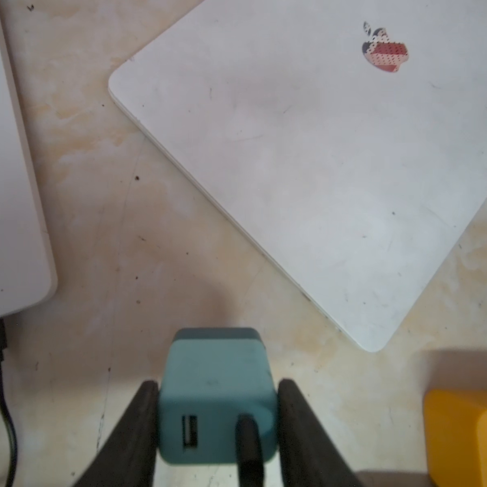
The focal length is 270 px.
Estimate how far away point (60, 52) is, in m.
0.175
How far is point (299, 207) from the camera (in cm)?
15.8
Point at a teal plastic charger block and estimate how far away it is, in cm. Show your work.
Location: (218, 384)
Endpoints: (159, 396), (276, 395)
Apparent size = sqrt((276 - 159)^2 + (396 - 395)^2) = 117 px
Physical size: about 3.7 cm
Depth = focal length * physical size / apparent size = 270 * 3.7 / 117 = 8.5 cm
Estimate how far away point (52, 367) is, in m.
0.142
